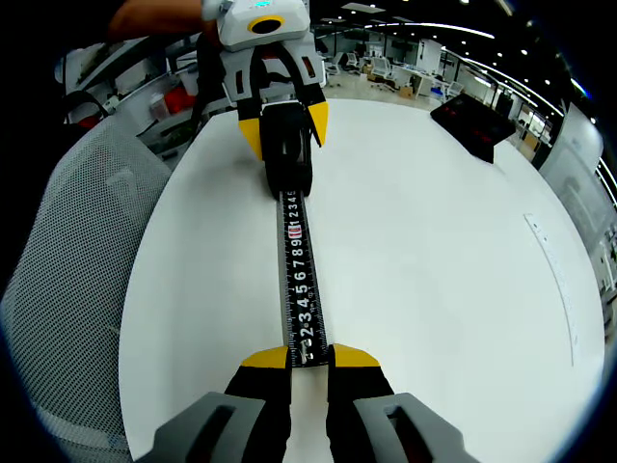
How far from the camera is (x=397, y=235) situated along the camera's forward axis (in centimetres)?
17.8

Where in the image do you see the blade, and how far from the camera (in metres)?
(297, 280), 0.145 metres

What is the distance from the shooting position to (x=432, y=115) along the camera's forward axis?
15.56 inches

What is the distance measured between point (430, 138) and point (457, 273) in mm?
298

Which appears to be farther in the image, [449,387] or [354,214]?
[354,214]

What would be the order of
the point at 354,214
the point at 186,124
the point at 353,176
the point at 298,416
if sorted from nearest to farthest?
the point at 298,416 < the point at 354,214 < the point at 353,176 < the point at 186,124

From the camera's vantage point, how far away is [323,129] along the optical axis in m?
0.186

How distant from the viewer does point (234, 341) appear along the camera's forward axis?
12.7cm

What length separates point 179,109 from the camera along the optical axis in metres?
0.794

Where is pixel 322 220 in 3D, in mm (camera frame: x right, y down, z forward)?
(11, -23, 190)

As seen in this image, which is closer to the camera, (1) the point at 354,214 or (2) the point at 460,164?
(1) the point at 354,214

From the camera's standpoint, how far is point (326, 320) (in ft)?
0.450

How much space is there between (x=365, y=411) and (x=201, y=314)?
5.47 inches

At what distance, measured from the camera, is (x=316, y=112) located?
0.574 feet

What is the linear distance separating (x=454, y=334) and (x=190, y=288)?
0.222m

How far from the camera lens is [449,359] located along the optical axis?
0.111 meters

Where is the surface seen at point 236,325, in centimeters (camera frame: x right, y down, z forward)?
(-5.5, 5.9, 13.4)

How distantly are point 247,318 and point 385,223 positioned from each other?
0.148 metres
